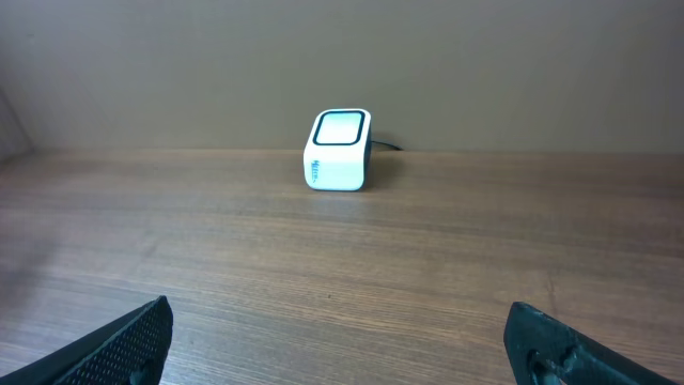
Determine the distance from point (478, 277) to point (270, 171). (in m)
0.391 meters
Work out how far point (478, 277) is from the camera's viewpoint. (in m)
0.340 meters
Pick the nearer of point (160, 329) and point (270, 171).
point (160, 329)
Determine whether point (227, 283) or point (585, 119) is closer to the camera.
point (227, 283)
